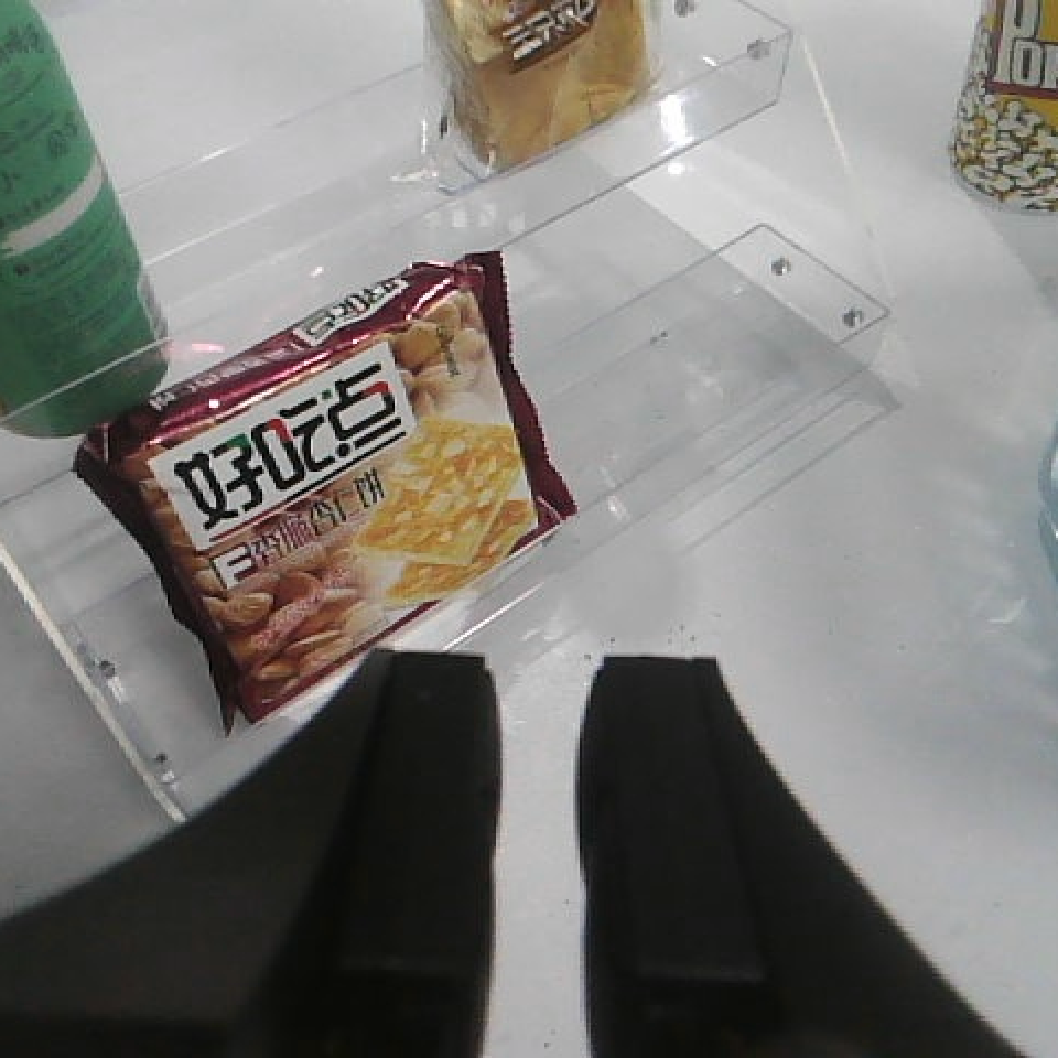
the dark red snack bag est. width: 13 centimetres
